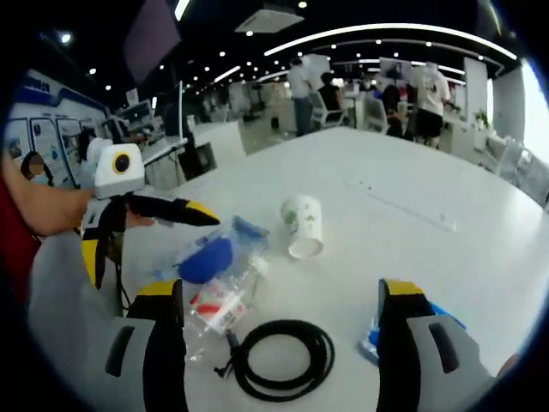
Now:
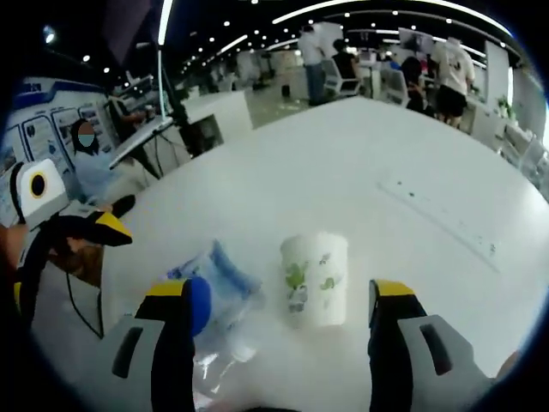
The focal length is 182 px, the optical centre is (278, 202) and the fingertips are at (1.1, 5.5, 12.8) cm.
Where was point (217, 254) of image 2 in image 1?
[238, 223]
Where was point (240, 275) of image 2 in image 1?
[256, 228]
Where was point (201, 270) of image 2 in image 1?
[225, 234]
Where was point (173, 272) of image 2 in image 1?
[201, 239]
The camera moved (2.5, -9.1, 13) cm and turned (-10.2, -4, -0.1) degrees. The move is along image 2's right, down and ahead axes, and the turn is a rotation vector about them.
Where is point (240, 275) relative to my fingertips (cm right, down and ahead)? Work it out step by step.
Same point in image 1: (256, 228)
Lens distortion: small
With the camera's turn undone = (256, 228) rotated by (10.2, 4, 0.1) degrees = (269, 195)
Parallax in y = 195 − 275 = -80 px
Pixels from centre = 195 − 202 = -7 px
Depth = (focal length × move down − pixels from centre × move ahead) ÷ parallax = (182 × (-9.1) − (-7) × 13) ÷ (-80) = (-1656.2 − (-91)) ÷ (-80) = -1565.2 ÷ (-80) = 19.6 cm
Right of the camera ≈ -4.4 cm
Down from the camera ≈ 8.4 cm
From the fingertips = (right, down, depth) − fingertips = (-4.4, 8.4, 19.6) − (1.1, 5.5, 12.8) = (-5.5, 2.9, 6.8) cm
Is that point where the fingertips would close? no
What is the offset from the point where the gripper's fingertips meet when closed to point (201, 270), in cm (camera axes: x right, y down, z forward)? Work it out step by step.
Same point in image 1: (225, 234)
Lens distortion: too large to triangulate
Depth ≈ 21.4 cm
Right of the camera ≈ -10.3 cm
Down from the camera ≈ 9.1 cm
From the fingertips = (right, down, depth) − fingertips = (-10.3, 9.1, 21.4) − (1.1, 5.5, 12.8) = (-11.4, 3.6, 8.6) cm
Is that point where the fingertips would close? no
